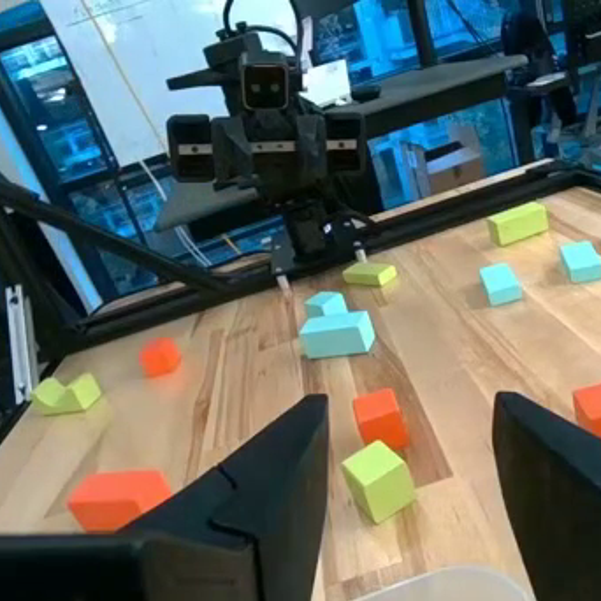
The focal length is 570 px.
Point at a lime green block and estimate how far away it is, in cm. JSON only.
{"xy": [375, 468], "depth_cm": 33.2}
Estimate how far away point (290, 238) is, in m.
0.76
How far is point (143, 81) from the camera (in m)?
3.03
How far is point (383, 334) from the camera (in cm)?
55.0
